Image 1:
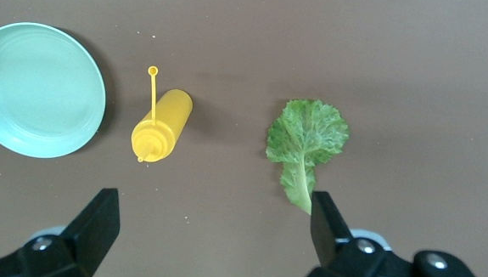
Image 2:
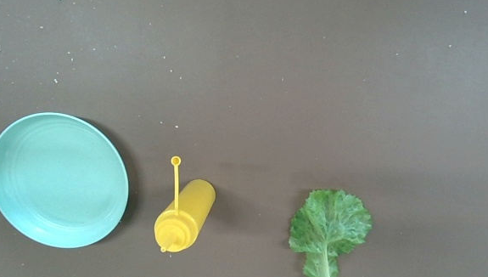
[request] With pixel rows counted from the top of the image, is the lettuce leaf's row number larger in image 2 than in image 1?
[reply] Yes.
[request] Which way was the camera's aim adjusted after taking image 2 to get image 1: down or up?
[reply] Down.
